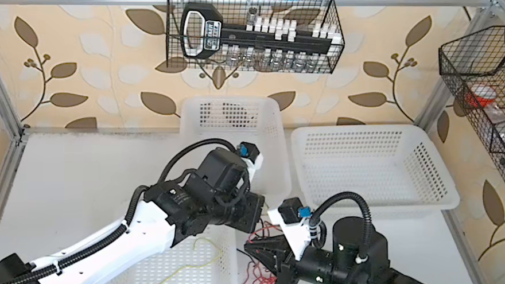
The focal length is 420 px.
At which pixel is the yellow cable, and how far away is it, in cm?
(210, 262), 94.9 cm
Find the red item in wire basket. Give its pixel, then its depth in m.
(484, 102), 0.821 m
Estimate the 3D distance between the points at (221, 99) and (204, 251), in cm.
43.0
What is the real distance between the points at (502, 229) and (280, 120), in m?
0.56
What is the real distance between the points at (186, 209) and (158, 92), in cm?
65.0
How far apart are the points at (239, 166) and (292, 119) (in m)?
0.67
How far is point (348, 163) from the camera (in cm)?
113.4
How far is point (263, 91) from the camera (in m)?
1.15
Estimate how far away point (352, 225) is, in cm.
59.4
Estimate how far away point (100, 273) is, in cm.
47.8
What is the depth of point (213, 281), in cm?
93.0
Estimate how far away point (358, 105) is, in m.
1.19
